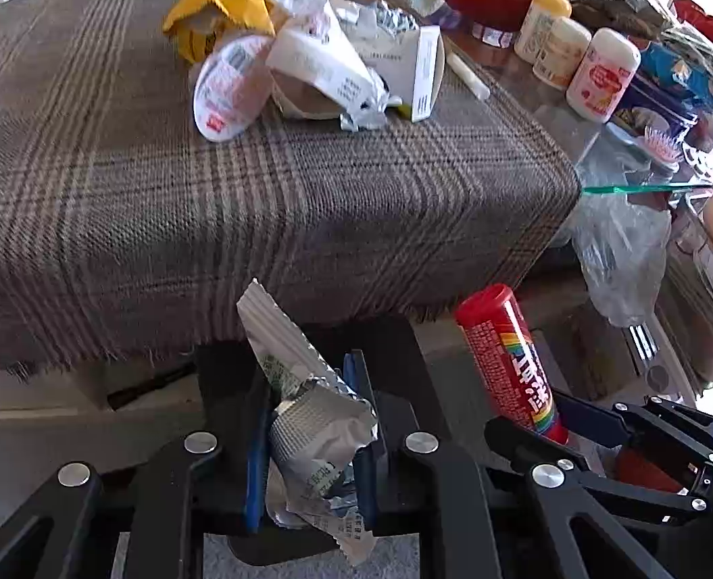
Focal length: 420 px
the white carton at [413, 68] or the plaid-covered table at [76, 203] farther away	the white carton
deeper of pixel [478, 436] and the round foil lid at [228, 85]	pixel [478, 436]
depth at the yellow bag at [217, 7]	20.5 cm
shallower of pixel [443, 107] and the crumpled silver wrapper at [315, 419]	the crumpled silver wrapper at [315, 419]
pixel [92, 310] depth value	22.0 cm
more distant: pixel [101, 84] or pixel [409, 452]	pixel [101, 84]
